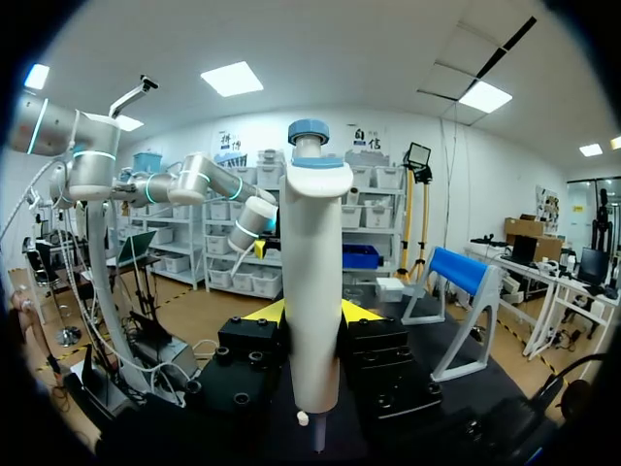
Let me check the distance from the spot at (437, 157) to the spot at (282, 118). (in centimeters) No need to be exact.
About 227 cm apart.

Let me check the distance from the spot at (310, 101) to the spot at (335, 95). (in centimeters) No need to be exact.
About 38 cm apart.

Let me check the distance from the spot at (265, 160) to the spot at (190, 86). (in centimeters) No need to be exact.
About 149 cm apart.

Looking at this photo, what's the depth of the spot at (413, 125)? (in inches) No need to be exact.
It's about 95 in away.

